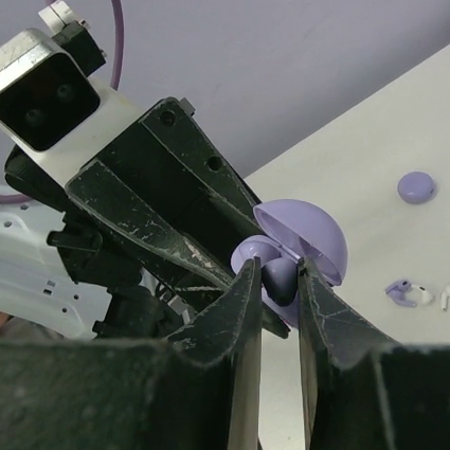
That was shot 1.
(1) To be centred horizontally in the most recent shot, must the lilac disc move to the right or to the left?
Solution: Left.
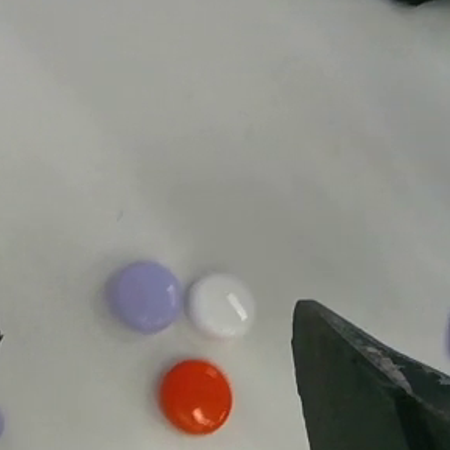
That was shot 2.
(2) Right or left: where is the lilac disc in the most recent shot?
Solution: Left.
